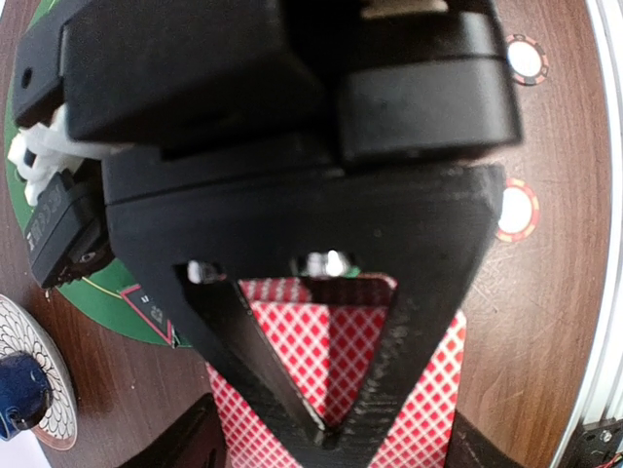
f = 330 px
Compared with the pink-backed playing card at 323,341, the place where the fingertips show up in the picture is lower.
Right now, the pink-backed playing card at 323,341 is 4 cm from the gripper tips.
